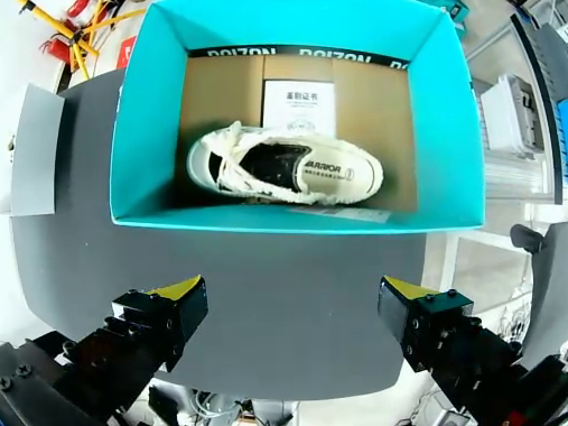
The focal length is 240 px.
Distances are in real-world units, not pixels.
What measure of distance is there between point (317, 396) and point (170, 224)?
0.439m

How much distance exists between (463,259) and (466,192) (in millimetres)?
1026

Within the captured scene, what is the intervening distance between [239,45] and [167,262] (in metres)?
0.374

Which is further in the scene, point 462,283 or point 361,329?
point 462,283

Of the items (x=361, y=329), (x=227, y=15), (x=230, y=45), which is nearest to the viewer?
(x=227, y=15)

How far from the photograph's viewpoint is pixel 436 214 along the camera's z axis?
286 mm

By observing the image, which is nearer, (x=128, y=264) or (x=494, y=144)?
(x=128, y=264)

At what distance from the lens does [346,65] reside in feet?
1.062

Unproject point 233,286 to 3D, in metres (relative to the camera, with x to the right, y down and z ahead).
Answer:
(-0.081, 0.117, 0.360)

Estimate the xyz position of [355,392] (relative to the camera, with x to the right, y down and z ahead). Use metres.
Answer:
(0.143, 0.381, 0.373)

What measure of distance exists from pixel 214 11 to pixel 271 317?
1.532 ft

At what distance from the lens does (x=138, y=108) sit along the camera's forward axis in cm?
22.6

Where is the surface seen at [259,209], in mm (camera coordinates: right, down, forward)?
(-31, -5, 295)

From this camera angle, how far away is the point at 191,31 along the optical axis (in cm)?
25.9

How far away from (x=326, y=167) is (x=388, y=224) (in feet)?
0.409

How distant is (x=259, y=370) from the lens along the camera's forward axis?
372mm

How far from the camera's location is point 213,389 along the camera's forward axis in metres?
0.381

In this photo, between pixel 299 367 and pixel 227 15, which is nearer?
pixel 227 15

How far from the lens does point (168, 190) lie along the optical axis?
1.069 ft

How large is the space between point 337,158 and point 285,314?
25.4 cm

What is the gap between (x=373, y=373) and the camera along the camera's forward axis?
1.208 feet

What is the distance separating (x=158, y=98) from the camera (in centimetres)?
26.6

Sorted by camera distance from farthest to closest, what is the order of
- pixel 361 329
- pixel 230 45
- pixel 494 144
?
pixel 494 144, pixel 361 329, pixel 230 45
